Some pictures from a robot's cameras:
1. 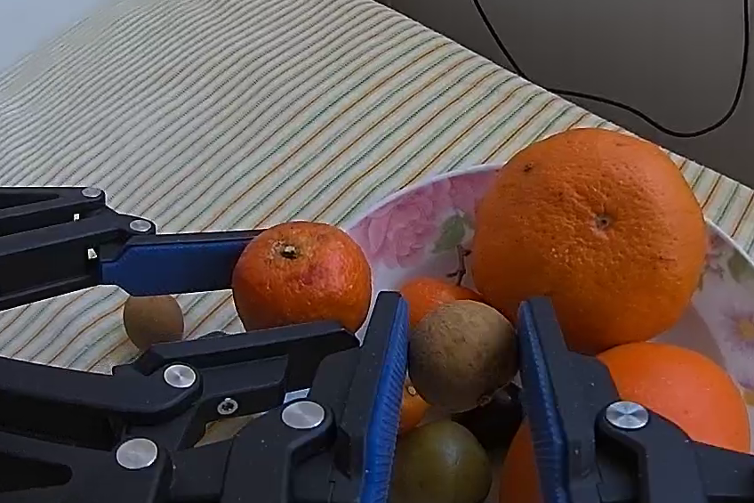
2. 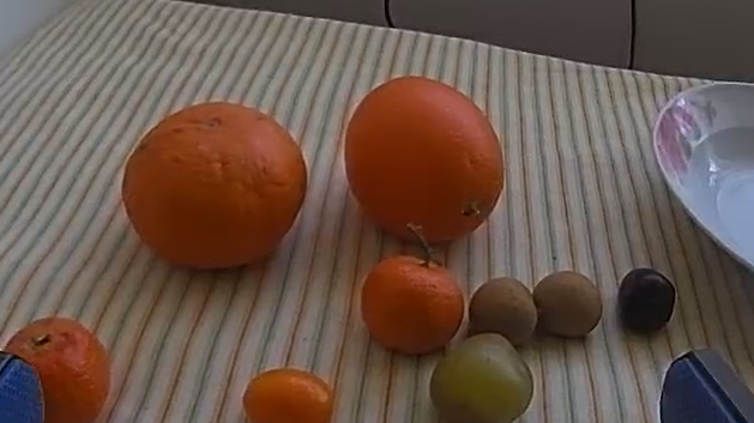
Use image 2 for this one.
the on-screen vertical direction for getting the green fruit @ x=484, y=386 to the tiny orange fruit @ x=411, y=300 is up
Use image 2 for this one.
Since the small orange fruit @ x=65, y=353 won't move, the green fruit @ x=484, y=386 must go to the left in the image to meet it.
